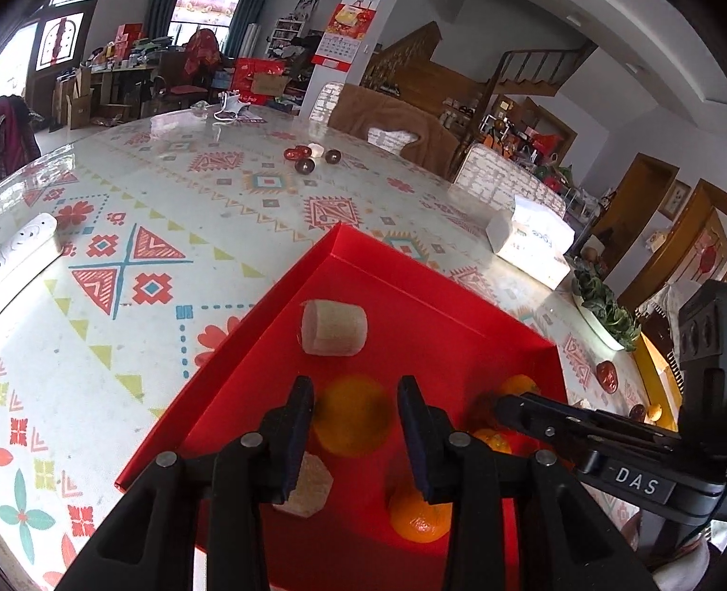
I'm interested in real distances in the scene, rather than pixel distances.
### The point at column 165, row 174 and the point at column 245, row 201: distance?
Approx. 12.2 cm.

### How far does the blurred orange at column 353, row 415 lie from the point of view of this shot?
Approx. 10.6 cm.

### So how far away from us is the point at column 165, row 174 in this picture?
Approx. 26.8 cm.

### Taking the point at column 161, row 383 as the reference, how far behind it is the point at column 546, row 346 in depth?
Approx. 11.0 cm.

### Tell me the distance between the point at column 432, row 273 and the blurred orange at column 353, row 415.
Approx. 15.7 cm.

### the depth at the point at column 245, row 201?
Approx. 27.8 cm.

